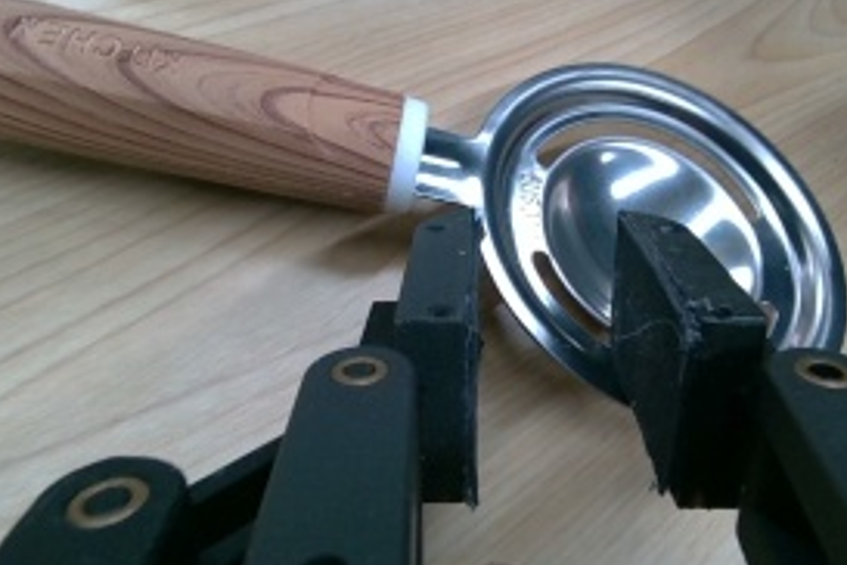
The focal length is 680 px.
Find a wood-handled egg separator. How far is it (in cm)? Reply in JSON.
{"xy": [603, 141], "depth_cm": 12.0}
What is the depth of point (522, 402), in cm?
10.9
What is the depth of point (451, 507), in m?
0.10
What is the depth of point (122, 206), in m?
0.10
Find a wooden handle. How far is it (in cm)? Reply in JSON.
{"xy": [17, 69], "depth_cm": 9.0}
